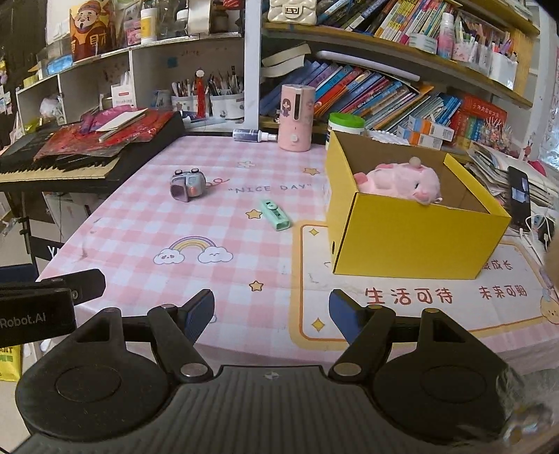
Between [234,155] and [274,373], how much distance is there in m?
0.58

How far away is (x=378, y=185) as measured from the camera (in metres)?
0.27

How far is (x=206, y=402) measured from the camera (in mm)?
46

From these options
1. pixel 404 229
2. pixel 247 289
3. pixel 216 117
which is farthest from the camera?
pixel 216 117

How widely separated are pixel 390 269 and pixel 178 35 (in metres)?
0.87

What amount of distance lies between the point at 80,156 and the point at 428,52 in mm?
945

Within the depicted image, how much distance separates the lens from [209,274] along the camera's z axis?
0.31 metres

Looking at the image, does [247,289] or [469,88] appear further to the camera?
[469,88]

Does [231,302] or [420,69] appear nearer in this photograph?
[231,302]

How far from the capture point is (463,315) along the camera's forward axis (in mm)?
261

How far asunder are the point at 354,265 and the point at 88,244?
38.8 centimetres

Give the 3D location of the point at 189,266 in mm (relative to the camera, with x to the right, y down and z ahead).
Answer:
(-100, 44, 318)

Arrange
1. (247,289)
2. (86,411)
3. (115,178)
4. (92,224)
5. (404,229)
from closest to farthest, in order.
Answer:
(86,411)
(404,229)
(247,289)
(92,224)
(115,178)

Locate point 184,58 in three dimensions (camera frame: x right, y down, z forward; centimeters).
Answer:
(-33.1, -67.7, 81.8)

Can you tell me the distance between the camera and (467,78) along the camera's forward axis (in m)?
0.53

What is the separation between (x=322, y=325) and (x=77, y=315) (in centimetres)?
30.3

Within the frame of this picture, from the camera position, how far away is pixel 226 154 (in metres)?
0.59

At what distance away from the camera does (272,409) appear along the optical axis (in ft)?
0.15

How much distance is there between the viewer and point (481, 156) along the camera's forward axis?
548 millimetres

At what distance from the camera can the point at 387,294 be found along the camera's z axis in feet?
0.96

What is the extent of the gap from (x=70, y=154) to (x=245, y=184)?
0.47 meters

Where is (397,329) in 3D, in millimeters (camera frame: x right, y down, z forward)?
(46, 35, 81)
